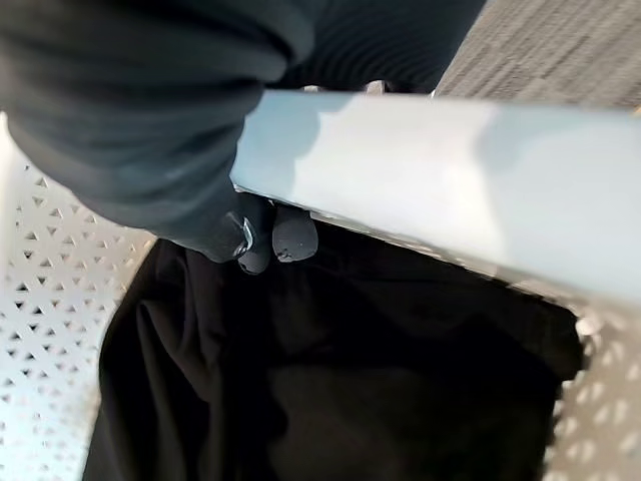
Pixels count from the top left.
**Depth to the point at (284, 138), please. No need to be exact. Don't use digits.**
three inches

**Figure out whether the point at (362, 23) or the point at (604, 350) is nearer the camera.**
the point at (362, 23)

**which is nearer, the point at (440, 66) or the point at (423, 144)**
the point at (423, 144)

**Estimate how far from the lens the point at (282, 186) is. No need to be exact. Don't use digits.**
three inches

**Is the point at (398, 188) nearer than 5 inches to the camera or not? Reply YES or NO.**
YES

